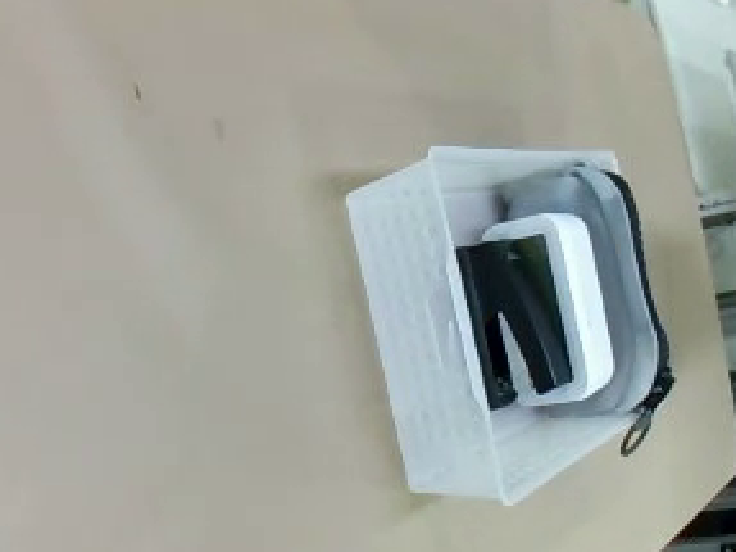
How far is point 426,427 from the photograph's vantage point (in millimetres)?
557

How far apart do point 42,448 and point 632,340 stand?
1.485 ft

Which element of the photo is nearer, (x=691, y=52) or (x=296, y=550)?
(x=296, y=550)

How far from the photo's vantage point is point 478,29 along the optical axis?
76.5 centimetres

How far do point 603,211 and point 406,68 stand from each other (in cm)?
18.2

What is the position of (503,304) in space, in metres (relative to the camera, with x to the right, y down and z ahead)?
(0.099, 0.019, 0.673)

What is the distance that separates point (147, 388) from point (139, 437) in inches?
0.95

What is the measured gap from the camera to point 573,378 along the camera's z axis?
2.160ft

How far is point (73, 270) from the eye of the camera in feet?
1.353

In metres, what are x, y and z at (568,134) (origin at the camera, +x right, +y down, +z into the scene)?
(0.190, -0.137, 0.868)

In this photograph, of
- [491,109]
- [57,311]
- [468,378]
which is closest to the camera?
[57,311]

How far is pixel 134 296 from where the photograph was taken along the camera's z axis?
17.23 inches

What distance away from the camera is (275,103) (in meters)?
0.547

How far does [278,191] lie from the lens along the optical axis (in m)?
0.533

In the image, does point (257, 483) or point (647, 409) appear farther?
point (647, 409)

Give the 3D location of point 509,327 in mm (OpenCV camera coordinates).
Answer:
(104, 37, 678)

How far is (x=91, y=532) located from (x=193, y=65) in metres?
0.258

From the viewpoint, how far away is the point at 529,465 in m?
0.571

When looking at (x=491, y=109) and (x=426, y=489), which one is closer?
(x=426, y=489)

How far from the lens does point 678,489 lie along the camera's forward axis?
3.067 feet

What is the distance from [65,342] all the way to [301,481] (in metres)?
0.163

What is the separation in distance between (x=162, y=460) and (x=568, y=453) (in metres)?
0.292

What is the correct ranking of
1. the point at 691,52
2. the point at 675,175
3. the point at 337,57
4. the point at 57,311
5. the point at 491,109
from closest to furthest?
the point at 57,311 → the point at 337,57 → the point at 491,109 → the point at 675,175 → the point at 691,52
